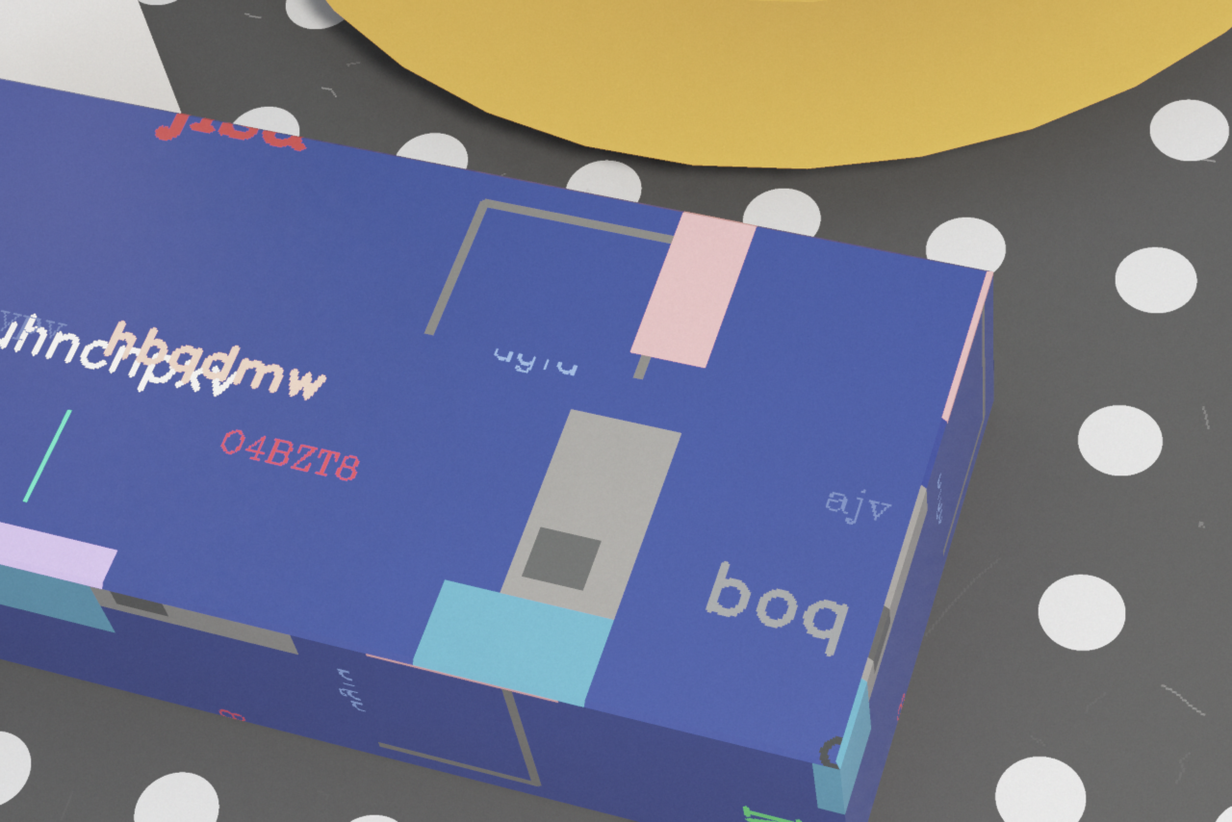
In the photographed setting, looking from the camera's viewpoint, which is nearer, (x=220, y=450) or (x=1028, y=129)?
(x=220, y=450)

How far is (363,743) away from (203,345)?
0.222ft

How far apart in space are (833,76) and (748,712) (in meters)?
0.141

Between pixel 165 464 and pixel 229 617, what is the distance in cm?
3.0

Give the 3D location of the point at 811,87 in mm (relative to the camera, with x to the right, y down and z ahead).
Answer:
(34, -57, 494)

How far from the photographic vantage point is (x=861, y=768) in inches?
16.27

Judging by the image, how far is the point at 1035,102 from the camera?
1.580 feet

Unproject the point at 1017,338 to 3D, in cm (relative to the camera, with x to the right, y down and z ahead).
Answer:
(6.8, -1.2, 47.5)

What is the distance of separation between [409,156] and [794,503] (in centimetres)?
12.8

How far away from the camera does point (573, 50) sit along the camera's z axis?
1.654 feet

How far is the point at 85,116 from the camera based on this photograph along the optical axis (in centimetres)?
47.4

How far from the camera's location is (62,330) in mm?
450

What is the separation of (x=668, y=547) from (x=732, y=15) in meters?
0.134

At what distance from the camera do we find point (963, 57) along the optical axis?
0.494m

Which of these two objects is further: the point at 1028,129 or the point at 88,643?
the point at 1028,129

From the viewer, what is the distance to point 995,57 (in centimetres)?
49.2

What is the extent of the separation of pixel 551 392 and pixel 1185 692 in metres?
0.109

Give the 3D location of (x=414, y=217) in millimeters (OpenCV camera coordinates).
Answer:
(-33, -31, 455)

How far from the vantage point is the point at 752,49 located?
50.3cm

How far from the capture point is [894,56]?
49.7 centimetres
